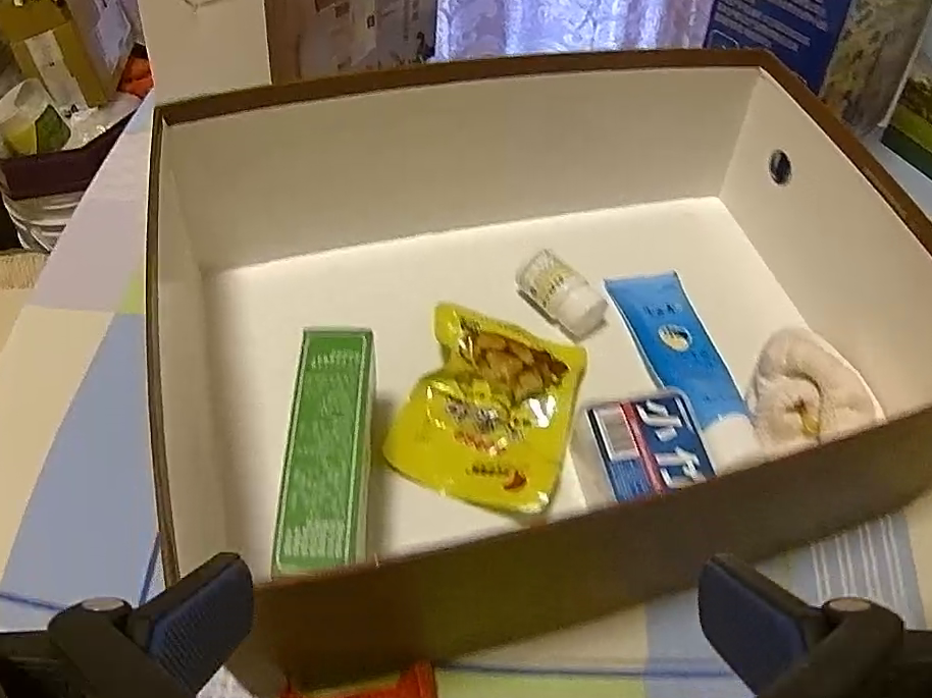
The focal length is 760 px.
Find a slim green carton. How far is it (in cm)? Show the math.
Location: (324, 462)
Endpoints: (285, 449), (370, 455)
Apparent size = sqrt((370 - 285)^2 + (455 - 449)^2) = 85 px
Physical size: about 3.3 cm
Distance = focal length * physical size / apparent size = 760 * 3.3 / 85 = 29.5 cm
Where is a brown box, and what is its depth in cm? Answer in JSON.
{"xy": [75, 39], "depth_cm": 78.6}
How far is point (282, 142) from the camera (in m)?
0.358
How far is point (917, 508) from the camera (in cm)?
35.3
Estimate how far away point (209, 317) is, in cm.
39.4
